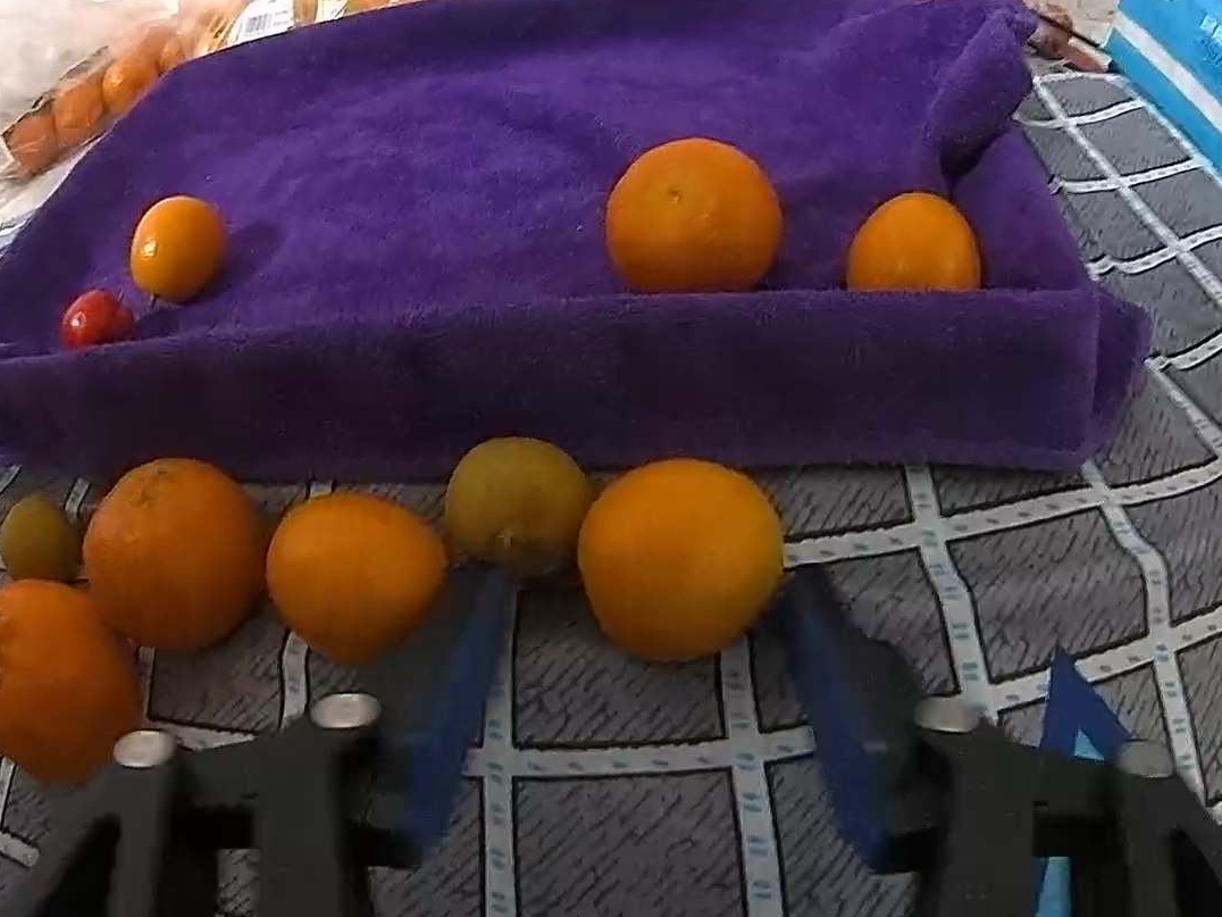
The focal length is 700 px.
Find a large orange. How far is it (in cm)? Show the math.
Pixel: (691, 215)
Endpoints: (605, 214), (781, 214)
Size in pixels = 781 - 605 = 176 px
True size ~ 4.0 cm
Distance = focal length * true size / size in pixels = 700 * 4.0 / 176 = 15.9 cm
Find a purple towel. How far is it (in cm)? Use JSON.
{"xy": [407, 174], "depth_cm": 22.0}
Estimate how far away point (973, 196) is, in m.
0.159
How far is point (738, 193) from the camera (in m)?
0.149
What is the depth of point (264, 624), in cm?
12.4
